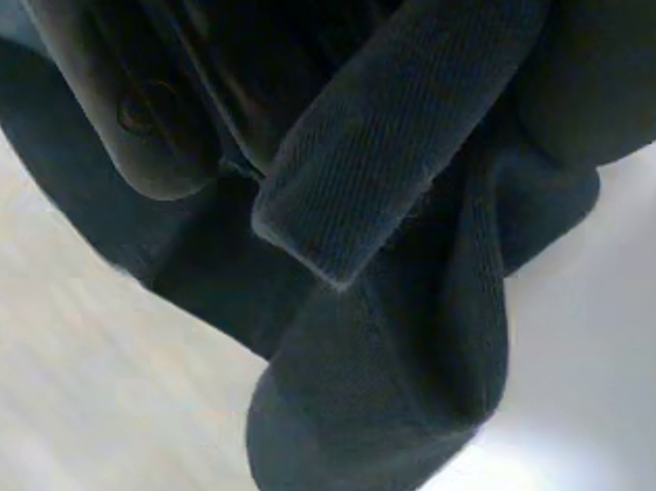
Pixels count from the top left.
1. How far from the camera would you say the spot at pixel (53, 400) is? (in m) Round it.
Around 0.68 m.
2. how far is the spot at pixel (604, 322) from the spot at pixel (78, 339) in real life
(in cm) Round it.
Somewhere around 41 cm.
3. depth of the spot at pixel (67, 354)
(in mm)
Close to 676 mm.
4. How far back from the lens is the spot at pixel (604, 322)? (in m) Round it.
The spot at pixel (604, 322) sits about 0.48 m away.
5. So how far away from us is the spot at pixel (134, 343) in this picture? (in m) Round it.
Roughly 0.68 m from the viewpoint.
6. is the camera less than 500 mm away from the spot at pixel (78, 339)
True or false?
false
